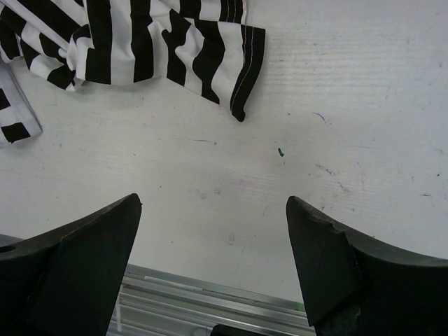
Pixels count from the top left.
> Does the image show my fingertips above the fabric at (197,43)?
No.
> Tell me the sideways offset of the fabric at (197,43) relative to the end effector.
Should be 0.7 in to the left.
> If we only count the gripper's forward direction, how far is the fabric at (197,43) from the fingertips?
Roughly 5.6 in.
